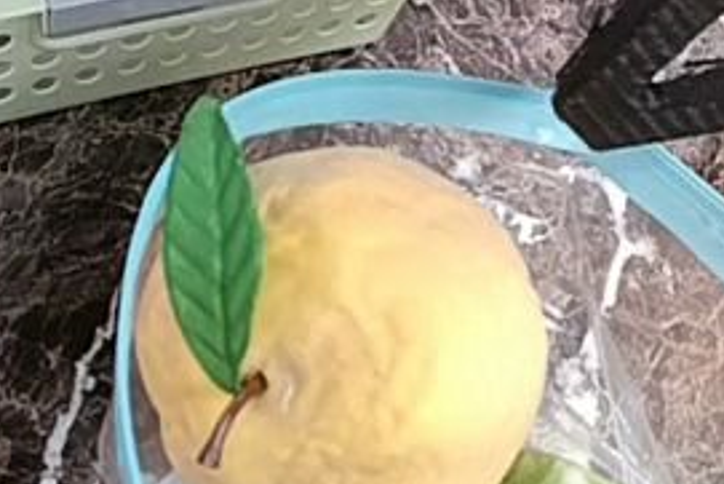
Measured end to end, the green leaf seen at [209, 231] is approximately 0.045 m.
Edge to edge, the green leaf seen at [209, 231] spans 0.015 m.
